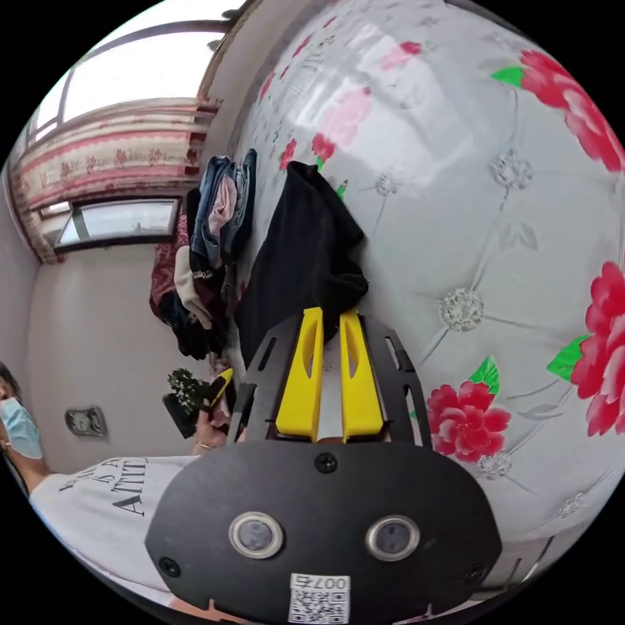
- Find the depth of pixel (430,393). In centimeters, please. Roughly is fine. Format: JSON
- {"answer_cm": 13}
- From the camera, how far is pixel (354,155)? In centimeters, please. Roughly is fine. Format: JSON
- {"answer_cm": 18}
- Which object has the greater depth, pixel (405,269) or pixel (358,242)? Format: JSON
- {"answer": "pixel (358,242)"}
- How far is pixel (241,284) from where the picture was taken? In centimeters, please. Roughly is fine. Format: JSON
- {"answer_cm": 64}
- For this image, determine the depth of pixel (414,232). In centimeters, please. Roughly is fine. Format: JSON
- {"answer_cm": 14}
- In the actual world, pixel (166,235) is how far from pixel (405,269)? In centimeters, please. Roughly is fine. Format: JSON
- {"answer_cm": 187}
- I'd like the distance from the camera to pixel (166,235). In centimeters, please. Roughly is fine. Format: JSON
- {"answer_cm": 130}
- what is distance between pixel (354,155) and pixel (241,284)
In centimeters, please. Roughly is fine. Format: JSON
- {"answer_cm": 55}
